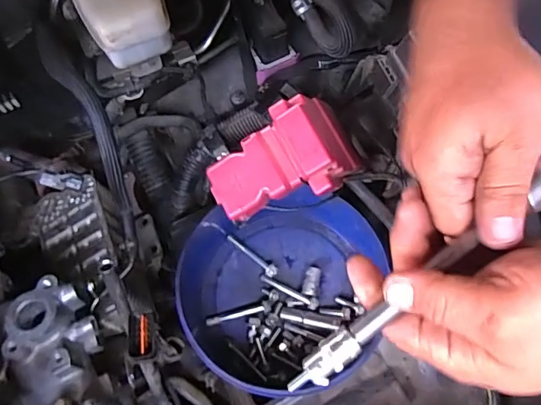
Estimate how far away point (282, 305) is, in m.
0.45
